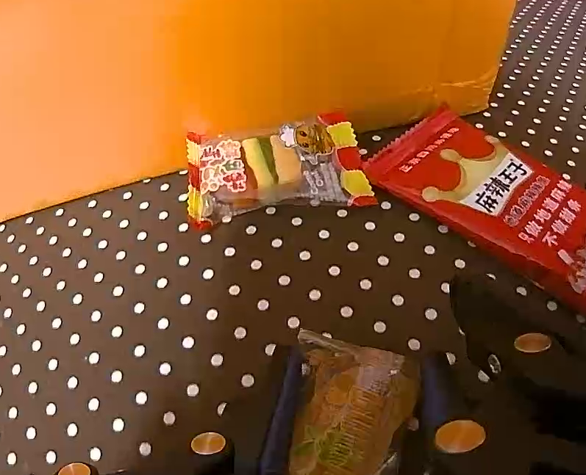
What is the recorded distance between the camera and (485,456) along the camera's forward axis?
0.185ft

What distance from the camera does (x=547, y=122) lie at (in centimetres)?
19.1

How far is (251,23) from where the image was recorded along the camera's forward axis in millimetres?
147

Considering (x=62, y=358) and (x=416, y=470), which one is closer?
(x=416, y=470)

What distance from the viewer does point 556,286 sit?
0.128 m

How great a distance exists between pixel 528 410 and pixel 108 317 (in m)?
0.128

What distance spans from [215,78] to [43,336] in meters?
0.112

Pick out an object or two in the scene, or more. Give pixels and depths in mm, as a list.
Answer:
- orange box [177,28]: 145 mm

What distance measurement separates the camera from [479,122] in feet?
0.631

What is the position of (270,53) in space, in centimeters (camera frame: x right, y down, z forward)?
(-0.9, -6.7, 15.7)

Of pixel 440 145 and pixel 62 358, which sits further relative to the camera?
pixel 440 145

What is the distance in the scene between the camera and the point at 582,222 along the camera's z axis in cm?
14.1

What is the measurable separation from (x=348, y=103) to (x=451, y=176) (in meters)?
0.052

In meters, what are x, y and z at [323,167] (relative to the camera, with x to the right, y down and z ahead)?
(0.011, -0.026, 0.169)

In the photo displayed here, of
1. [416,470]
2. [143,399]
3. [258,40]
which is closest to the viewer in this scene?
[416,470]

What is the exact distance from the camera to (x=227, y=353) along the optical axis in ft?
0.436

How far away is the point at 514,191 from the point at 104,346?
15.3 centimetres

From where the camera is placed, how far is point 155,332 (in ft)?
0.457
